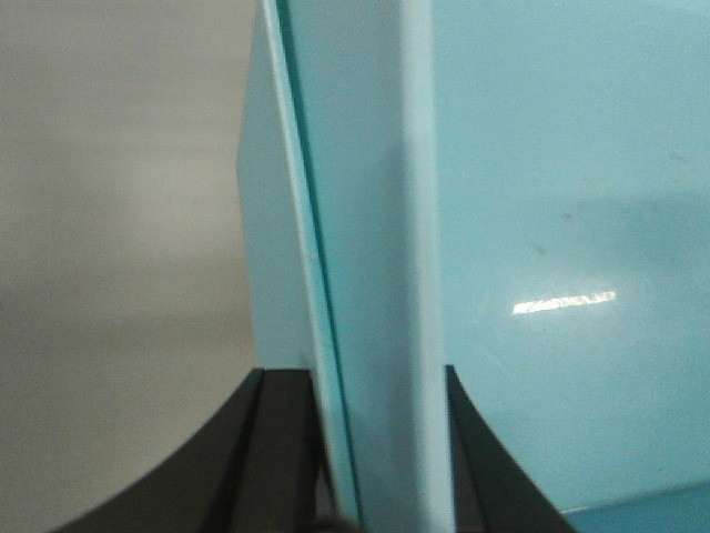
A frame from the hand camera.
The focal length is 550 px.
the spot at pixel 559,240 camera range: 20.3 centimetres
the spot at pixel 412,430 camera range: 7.8 centimetres
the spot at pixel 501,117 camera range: 19.6 centimetres
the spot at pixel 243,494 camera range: 7.5 centimetres
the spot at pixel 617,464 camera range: 20.9 centimetres
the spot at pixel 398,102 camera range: 7.6 centimetres
